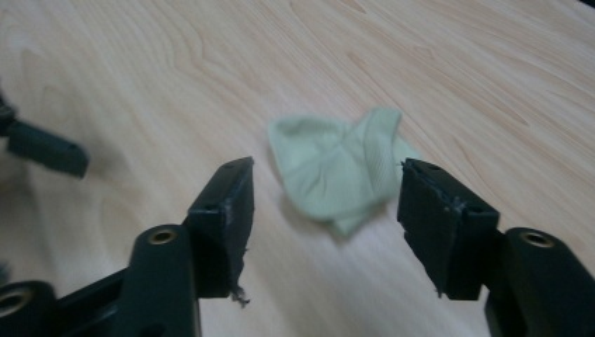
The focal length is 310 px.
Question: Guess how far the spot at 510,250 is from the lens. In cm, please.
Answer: 6.5 cm, roughly.

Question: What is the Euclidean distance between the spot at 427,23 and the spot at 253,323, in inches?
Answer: 11.9 in

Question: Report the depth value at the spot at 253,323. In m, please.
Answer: Close to 0.164 m.

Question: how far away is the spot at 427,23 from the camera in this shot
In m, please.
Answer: Its depth is about 0.296 m.

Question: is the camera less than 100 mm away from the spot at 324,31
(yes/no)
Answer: no

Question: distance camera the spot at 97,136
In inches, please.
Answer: 8.7 in.

